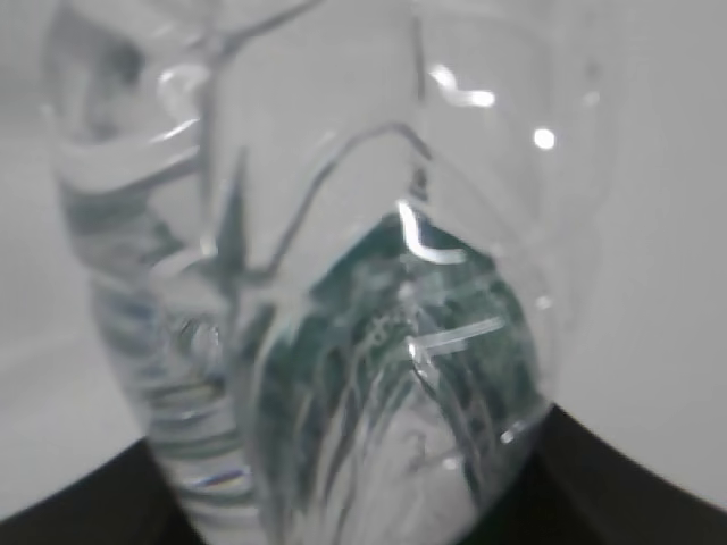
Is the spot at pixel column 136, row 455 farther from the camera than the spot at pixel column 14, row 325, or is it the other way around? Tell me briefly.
The spot at pixel column 14, row 325, I'd say.
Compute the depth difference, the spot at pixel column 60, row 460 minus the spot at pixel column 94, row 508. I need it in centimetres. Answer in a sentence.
It's 16.4 cm deeper.
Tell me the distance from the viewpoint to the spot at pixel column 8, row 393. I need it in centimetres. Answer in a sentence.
That's 20.1 cm.
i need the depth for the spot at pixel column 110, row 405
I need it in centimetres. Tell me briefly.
Roughly 25.4 cm from the viewpoint.
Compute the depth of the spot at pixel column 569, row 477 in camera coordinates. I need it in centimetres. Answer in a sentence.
That's 7.1 cm.
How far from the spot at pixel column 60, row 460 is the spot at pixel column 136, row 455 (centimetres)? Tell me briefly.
Close to 18.6 cm.
